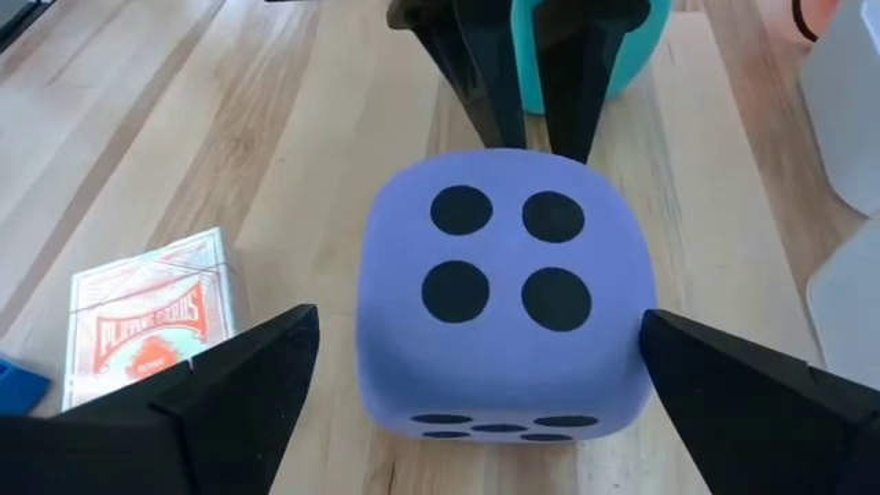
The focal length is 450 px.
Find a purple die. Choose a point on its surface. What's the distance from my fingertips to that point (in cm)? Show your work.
Where the fingertips would meet: pixel (484, 325), depth ≈ 10.9 cm
Purple die: pixel (505, 289), depth ≈ 11.5 cm
Ahead = object depth - fingertip depth = 11.5 - 10.9 = 0.6 cm
Right of the fingertips ≈ 0.6 cm
Down from the fingertips ≈ -0.8 cm
Straight-line distance = √(ahead² + right² + down²) = √(0.6² + 0.6² + (-0.8)²) = 1.2 cm
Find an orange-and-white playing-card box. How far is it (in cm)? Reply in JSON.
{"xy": [154, 311], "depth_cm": 18.6}
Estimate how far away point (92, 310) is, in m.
0.19
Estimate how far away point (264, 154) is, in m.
0.26
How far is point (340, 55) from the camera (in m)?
0.30
